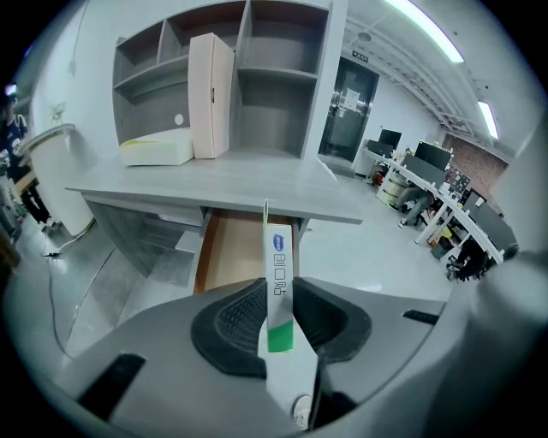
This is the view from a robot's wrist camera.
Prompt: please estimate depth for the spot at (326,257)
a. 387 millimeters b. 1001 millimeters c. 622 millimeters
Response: b. 1001 millimeters

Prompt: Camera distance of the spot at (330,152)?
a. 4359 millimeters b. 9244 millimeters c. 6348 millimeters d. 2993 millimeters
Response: d. 2993 millimeters

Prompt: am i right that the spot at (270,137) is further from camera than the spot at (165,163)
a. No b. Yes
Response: b. Yes

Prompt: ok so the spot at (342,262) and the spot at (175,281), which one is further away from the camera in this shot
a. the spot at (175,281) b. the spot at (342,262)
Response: b. the spot at (342,262)

